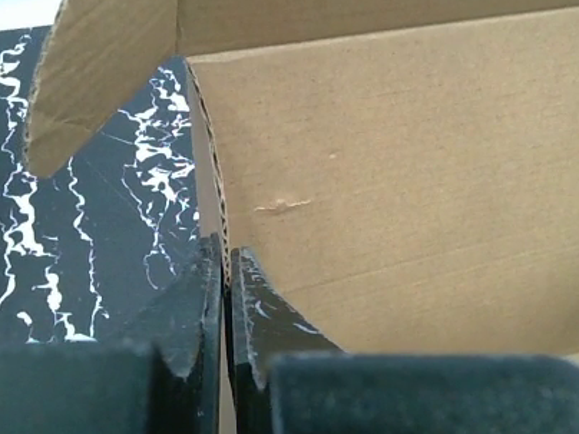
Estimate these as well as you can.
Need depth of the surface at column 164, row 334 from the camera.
about 0.08m
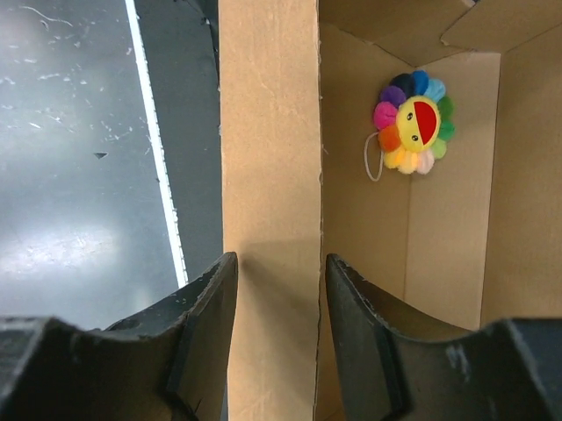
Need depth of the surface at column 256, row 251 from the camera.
about 0.14m
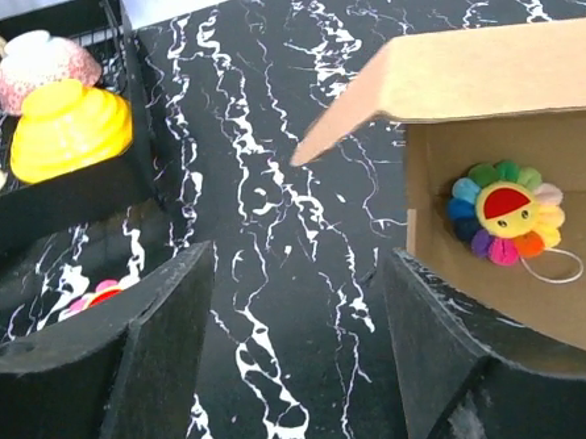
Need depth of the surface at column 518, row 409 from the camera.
about 0.06m
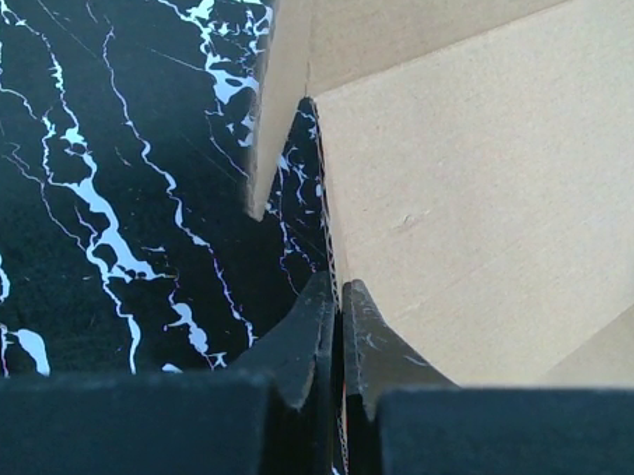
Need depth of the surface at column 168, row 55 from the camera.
about 0.31m
